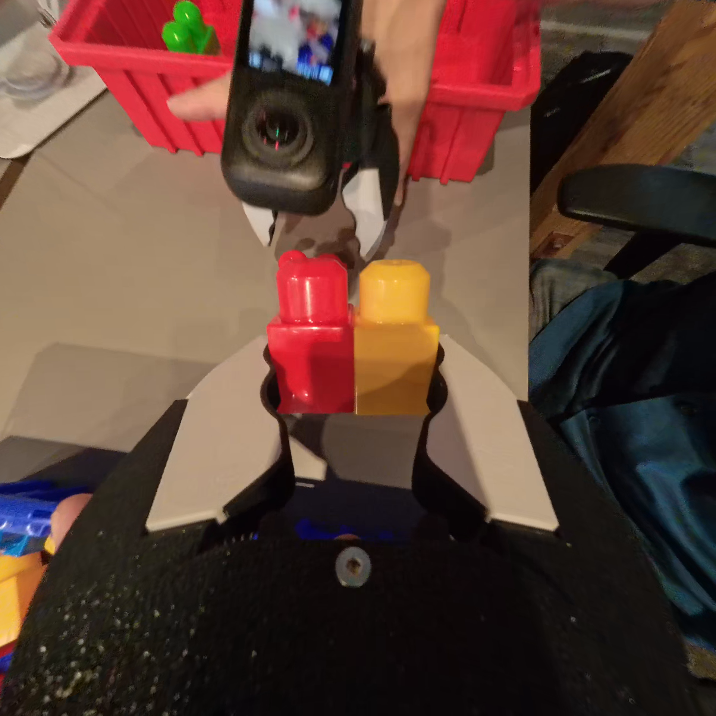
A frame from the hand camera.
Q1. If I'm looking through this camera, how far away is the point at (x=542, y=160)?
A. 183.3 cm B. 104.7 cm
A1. B. 104.7 cm

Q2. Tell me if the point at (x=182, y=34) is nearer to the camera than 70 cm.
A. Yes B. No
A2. A. Yes

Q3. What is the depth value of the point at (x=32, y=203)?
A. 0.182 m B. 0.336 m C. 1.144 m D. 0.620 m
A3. B. 0.336 m

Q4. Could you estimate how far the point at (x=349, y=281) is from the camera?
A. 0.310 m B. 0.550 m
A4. A. 0.310 m

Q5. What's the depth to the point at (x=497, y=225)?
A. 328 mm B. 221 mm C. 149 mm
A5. A. 328 mm

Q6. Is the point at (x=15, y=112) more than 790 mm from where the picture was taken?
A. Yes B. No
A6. B. No

